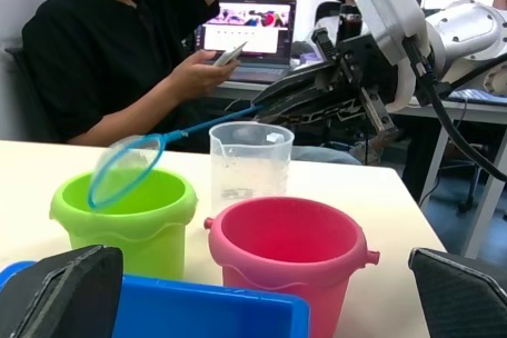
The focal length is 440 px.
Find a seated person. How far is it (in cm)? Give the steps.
Position in the image: (150, 59)
Edge pixels: (24, 58), (213, 58)
Size in pixels = 213 - 24 = 189 px
Real size ~ 37.1 cm
Depth = focal length * real size / size in pixels = 440 * 37.1 / 189 = 86.4 cm
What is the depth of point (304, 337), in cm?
22.7
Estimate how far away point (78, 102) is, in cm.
88.3
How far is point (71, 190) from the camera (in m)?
0.34
